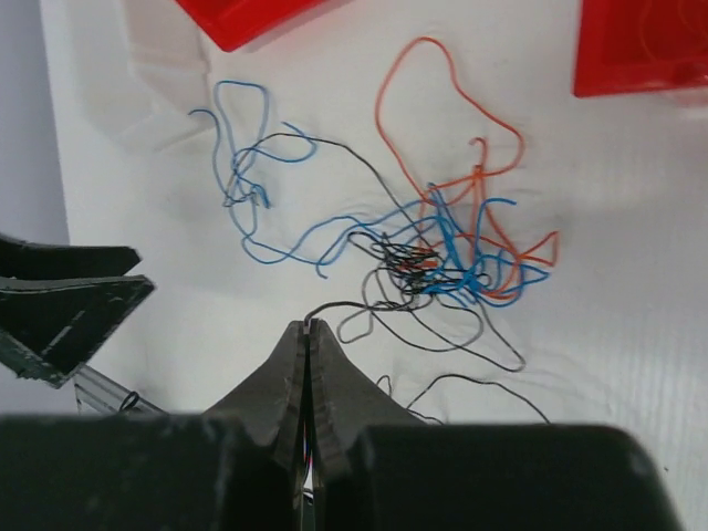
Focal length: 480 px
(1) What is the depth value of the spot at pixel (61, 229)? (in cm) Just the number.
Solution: 73.3
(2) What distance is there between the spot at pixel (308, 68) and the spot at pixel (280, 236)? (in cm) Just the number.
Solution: 13.6
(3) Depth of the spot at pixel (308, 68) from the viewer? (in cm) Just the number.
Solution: 36.2
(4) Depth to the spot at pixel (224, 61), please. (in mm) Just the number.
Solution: 415
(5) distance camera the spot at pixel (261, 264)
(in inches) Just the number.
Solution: 16.9
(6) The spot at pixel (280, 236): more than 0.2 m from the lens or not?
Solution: Yep
